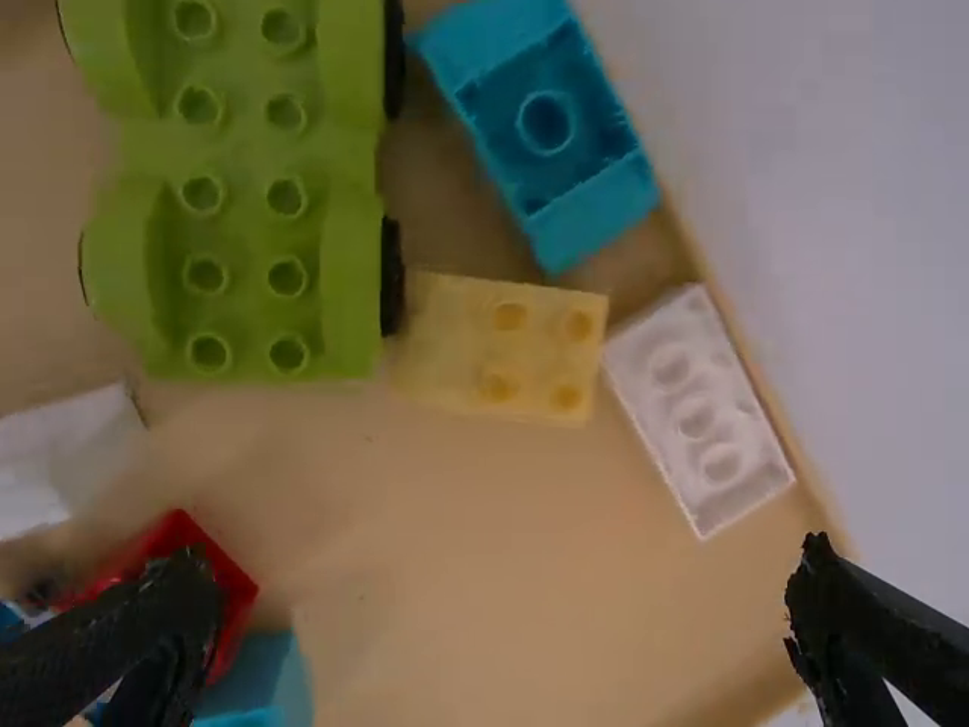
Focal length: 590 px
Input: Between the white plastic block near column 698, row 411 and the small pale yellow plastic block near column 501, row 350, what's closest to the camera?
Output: The small pale yellow plastic block
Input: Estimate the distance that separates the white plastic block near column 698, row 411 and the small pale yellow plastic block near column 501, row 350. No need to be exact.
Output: 58 mm
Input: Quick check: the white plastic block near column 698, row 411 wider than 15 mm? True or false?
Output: True
